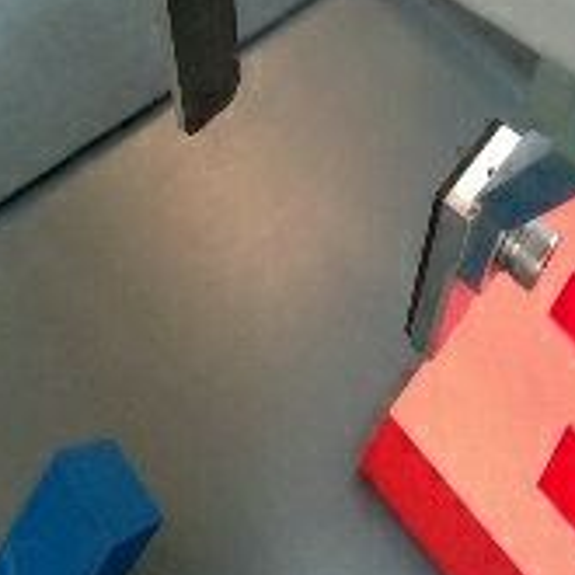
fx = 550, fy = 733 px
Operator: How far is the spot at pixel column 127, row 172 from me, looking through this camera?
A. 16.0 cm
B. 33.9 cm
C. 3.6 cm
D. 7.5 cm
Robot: B
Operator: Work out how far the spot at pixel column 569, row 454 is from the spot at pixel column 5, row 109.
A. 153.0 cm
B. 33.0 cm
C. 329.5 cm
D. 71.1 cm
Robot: B
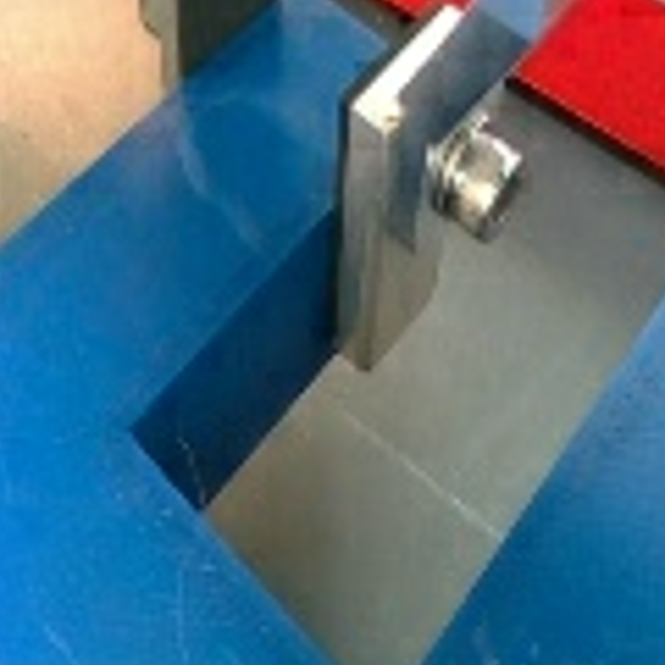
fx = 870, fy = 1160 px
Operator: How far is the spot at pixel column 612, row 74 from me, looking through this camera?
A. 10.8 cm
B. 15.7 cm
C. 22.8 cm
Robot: C
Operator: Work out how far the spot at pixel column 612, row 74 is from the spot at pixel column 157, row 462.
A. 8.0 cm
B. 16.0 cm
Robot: B
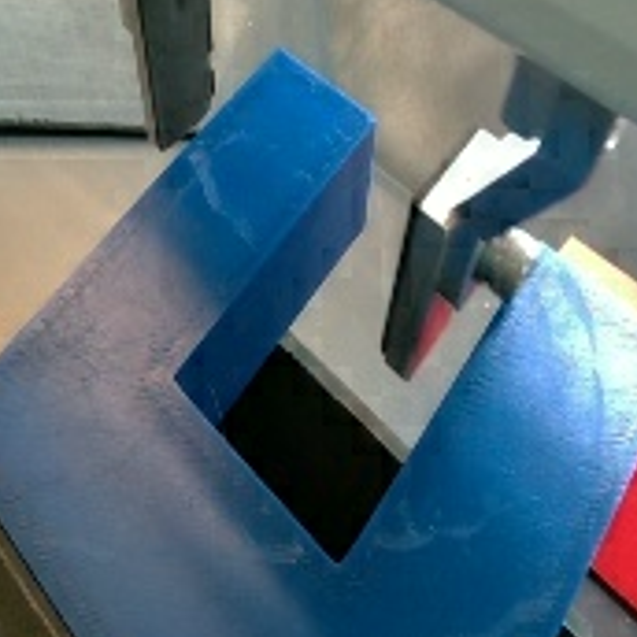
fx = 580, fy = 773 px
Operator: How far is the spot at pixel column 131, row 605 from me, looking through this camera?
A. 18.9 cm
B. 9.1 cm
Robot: B
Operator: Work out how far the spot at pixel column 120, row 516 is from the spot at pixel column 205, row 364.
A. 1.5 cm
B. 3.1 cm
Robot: B
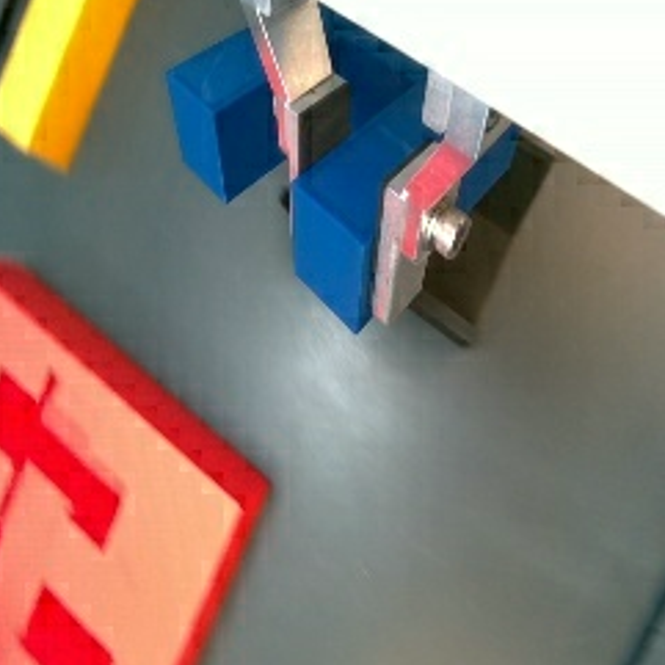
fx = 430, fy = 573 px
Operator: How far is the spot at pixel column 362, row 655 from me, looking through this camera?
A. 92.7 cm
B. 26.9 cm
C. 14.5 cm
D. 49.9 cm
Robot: B
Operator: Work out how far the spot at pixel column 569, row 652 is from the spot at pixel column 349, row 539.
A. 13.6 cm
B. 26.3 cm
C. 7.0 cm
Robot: A
